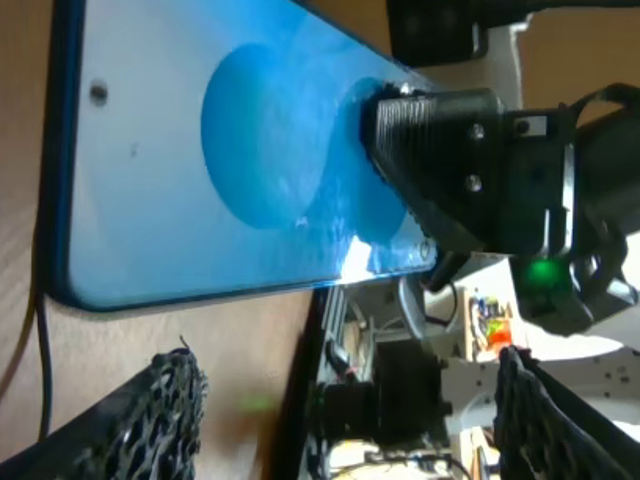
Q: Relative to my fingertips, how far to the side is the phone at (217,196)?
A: Left: 2.9 cm.
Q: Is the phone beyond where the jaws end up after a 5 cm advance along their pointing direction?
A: No.
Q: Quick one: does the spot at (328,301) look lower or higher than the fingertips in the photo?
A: Higher.
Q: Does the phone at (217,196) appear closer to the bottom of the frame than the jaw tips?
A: No.
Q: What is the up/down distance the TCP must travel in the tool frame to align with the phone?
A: Up: 2.5 cm.
